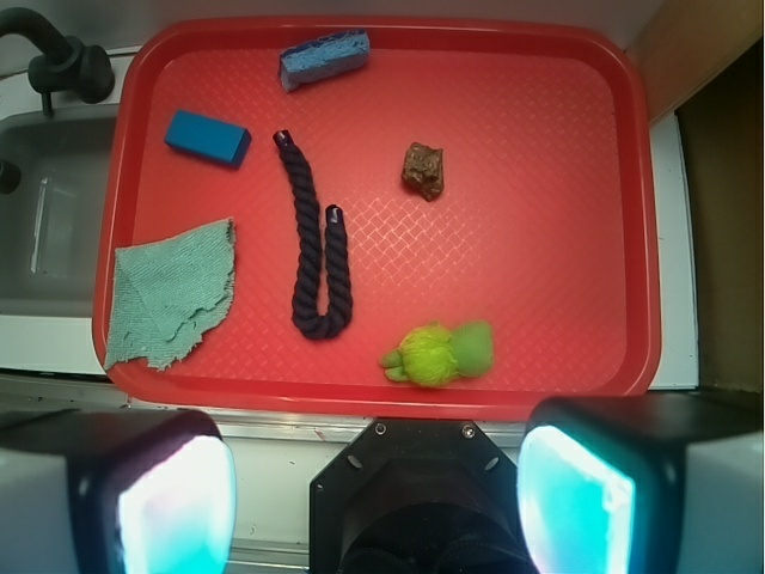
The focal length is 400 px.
what depth is the pale teal cloth near (169, 291) at
In mm, please.
~318 millimetres
what depth is the speckled blue sponge near (324, 57) at
In mm, please.
~323 millimetres
what depth is the tray near (538, 288) at
In mm, please.
~321 millimetres
what depth is the blue block near (209, 136) at
In mm, please.
~325 millimetres
what depth is the green-yellow plush toy near (441, 354) at
In mm, please.
~289 millimetres
What's the speckled blue sponge near (324, 57)'s width, in mm?
~33 millimetres
I need the width of the pale teal cloth near (169, 291). In mm, please.
~100 millimetres
From end to end, how long is the speckled blue sponge near (324, 57), in mm?
~80 millimetres
